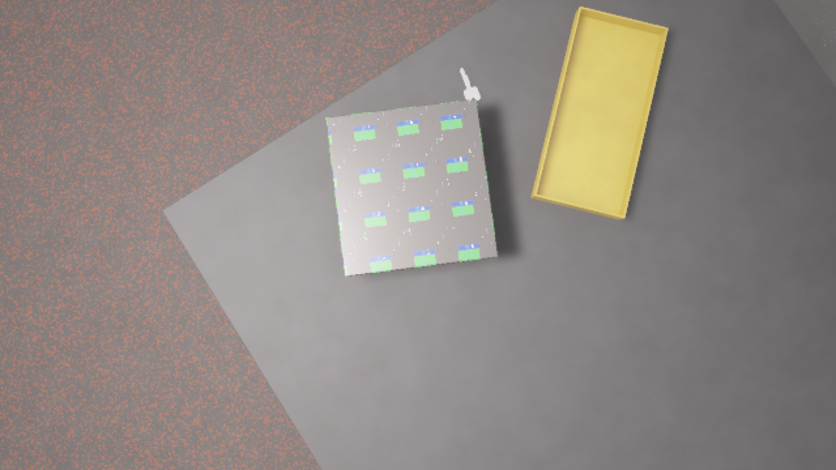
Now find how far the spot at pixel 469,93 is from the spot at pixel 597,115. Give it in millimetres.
About 186 mm
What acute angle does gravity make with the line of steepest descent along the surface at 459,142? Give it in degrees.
About 90°
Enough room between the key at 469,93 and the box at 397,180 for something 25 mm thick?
No
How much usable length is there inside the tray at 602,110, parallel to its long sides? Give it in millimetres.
About 273 mm
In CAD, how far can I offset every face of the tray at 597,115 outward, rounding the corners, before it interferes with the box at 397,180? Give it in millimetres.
About 69 mm
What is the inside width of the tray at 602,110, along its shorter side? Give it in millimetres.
About 123 mm
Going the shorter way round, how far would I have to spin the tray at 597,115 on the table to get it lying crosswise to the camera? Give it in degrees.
About 76°
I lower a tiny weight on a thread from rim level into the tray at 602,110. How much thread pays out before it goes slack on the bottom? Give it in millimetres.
About 20 mm
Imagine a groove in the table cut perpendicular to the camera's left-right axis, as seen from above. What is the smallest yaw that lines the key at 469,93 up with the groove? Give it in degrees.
About 21°
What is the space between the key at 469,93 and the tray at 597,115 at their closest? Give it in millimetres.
About 104 mm
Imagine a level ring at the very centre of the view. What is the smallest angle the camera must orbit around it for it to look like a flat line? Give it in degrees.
About 86°
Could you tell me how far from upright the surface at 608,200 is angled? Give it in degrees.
About 90°
